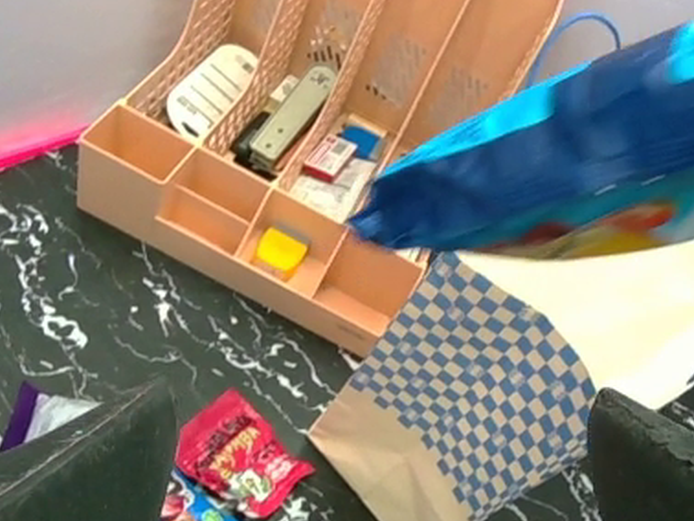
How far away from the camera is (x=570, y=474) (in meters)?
0.703

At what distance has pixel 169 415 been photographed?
147 millimetres

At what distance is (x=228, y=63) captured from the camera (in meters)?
0.863

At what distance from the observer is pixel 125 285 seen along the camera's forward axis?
67.4cm

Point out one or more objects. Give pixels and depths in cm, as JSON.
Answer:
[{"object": "blue packet", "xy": [676, 125], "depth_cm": 19.3}, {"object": "pink strip", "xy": [4, 155], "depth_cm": 71.1}]

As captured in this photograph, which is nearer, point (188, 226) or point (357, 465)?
point (357, 465)

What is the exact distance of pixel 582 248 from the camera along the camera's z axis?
9.54 inches

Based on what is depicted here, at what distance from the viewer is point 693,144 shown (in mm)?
194

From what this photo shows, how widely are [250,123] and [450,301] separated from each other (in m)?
0.448

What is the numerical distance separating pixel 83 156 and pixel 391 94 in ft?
1.216

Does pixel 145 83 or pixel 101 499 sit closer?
pixel 101 499

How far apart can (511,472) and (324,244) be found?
306 mm

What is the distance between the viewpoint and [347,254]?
70.1 cm

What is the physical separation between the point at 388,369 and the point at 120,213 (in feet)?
1.045

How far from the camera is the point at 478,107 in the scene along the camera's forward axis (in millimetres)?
843

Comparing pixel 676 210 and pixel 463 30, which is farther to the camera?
pixel 463 30

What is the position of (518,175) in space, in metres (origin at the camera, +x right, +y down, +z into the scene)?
(0.055, -0.027, 0.228)

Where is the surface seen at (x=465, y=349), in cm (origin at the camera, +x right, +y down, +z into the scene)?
(7.9, 6.0, 47.5)
